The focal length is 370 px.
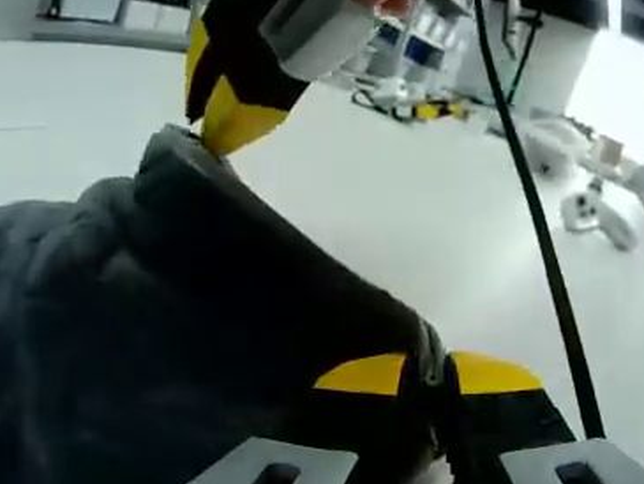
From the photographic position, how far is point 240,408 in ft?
0.389

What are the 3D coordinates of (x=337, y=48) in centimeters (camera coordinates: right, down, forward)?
(0.3, -6.0, 10.6)

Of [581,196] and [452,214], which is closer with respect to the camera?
[452,214]

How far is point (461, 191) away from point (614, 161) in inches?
147.34

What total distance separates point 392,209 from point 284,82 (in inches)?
8.82

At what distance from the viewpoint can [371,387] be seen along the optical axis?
89 millimetres

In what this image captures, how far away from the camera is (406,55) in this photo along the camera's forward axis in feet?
12.344

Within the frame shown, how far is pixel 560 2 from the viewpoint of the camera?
373.7 cm

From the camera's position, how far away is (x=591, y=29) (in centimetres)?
377.6

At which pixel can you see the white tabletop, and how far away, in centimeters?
(433, 207), 36.1 centimeters

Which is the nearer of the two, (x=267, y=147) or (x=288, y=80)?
(x=288, y=80)

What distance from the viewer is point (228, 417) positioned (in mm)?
116

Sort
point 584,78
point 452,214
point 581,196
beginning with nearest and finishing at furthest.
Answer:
point 452,214 → point 581,196 → point 584,78

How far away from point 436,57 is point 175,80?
440.9 centimetres

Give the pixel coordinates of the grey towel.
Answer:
[117,348]

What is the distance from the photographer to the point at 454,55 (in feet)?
13.575

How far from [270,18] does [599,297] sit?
0.325m

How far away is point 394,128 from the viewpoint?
2.335ft

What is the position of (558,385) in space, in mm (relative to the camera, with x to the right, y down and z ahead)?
(118, 82, 160)
